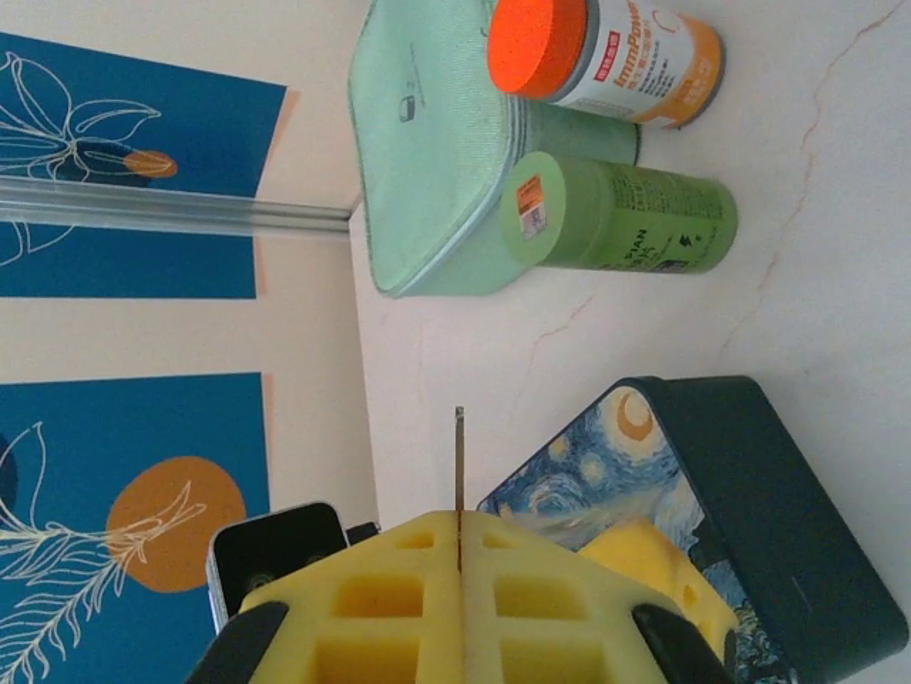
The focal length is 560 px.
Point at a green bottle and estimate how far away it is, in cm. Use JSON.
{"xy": [574, 213], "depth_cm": 22.6}
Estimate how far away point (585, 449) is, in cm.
26.1
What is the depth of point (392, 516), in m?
0.71
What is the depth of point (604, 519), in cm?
25.1
